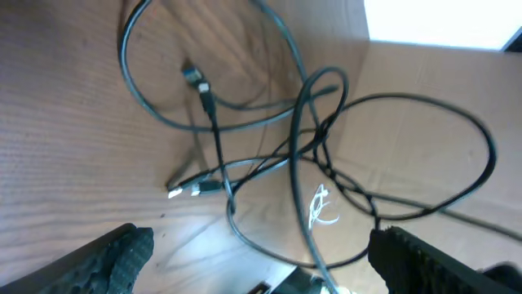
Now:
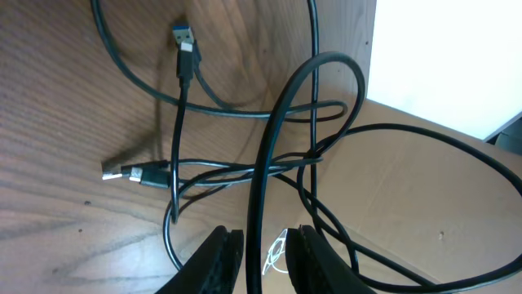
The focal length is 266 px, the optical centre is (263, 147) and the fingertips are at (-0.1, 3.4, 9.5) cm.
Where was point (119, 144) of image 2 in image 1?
[172, 168]
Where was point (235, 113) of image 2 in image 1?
[252, 123]
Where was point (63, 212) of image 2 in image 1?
[150, 227]
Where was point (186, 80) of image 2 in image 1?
[213, 114]
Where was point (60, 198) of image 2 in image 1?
[145, 218]
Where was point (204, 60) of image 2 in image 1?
[213, 83]
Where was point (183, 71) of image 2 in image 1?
[209, 108]
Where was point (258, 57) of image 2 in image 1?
[255, 57]
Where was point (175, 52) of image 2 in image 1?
[196, 93]
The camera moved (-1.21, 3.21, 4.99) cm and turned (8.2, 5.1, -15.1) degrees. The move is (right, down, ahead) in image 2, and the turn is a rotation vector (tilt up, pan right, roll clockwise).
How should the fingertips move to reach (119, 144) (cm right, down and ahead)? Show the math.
In image 1: (172, 168)
Lens distortion: small
Corrected for the turn = (172, 168) rotated by (-8.2, -5.1, 15.1) degrees = (136, 179)
Disparity in y = 179 − 144 = 35 px
Pixels from centre = 179 − 147 = 32 px
Depth = (focal length × move down − pixels from centre × move ahead) / disparity = (266 × 3.21 − 32 × 4.99) / 35 = (853.86 − 159.68) / 35 = 694.18 / 35 = 19.8 cm
Right of the camera = (x − centre x) × depth / focal length = (119 − 263) × 19.8 / 266 = -10.7 cm
Down from the camera = (y − centre y) × depth / focal length = (144 − 147) × 19.8 / 266 = -0.2 cm
From the fingertips = (right, down, depth) − fingertips = (-10.7, -0.2, 19.8) − (-0.1, 3.4, 9.5) = (-10.6, -3.6, 10.3) cm
Would closing now pinch that exact spot? no
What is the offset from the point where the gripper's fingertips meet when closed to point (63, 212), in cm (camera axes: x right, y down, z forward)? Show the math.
In image 1: (150, 227)
Lens distortion: small, but there's too little parallax to triangulate reliably
Estimated depth ≈ 18.2 cm
Right of the camera ≈ -13.9 cm
Down from the camera ≈ 4.5 cm
From the fingertips = (right, down, depth) − fingertips = (-13.9, 4.5, 18.2) − (-0.1, 3.4, 9.5) = (-13.8, 1.1, 8.7) cm
Would closing now pinch that exact spot? no
